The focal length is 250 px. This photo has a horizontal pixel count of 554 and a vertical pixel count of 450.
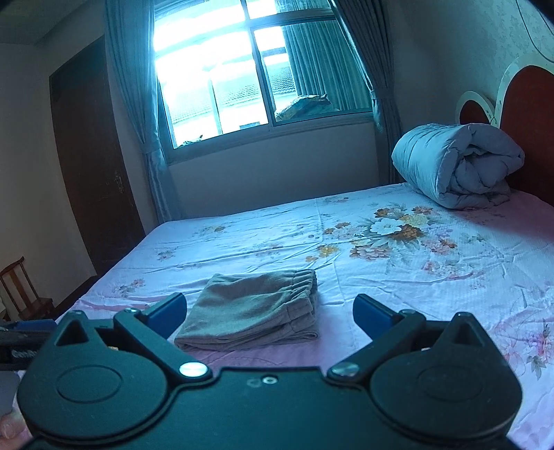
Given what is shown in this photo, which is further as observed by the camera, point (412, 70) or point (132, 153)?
point (132, 153)

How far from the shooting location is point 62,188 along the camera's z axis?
1918 millimetres

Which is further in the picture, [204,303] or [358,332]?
[204,303]

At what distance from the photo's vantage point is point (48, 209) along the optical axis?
175.4cm

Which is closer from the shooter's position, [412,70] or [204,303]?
[204,303]

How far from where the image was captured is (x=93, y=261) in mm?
2226

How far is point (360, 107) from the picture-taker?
5.844 ft

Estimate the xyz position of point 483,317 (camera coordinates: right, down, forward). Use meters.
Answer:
(0.405, 0.155, 0.346)

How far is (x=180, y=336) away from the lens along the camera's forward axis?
490 mm

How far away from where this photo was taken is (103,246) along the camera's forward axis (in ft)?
7.019

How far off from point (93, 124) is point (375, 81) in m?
2.281

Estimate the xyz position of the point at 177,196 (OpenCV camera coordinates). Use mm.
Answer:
(-713, -303, 1875)

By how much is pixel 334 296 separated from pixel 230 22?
1958 mm

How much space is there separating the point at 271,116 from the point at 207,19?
974 mm

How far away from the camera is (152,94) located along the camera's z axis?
60.71 inches

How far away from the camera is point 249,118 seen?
1826 millimetres

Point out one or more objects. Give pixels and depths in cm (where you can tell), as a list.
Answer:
- dark wooden door (94, 165): 186.2 cm
- chair (24, 290)
- red headboard (529, 128)
- rolled light-blue quilt (456, 165): 71.7 cm

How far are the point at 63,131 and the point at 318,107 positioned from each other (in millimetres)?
2394
